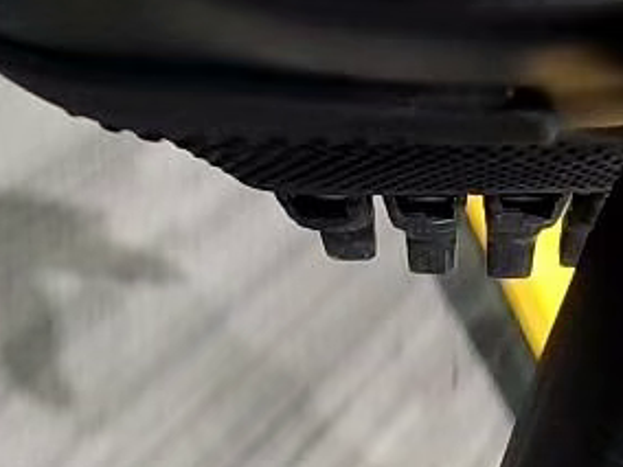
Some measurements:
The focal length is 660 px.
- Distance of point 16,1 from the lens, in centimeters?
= 6.4
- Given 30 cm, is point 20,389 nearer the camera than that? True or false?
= False
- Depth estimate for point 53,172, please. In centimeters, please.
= 64.6
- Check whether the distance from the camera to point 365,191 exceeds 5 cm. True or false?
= True
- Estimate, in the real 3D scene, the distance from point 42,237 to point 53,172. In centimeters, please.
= 5.7
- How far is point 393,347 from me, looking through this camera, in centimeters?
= 84.1
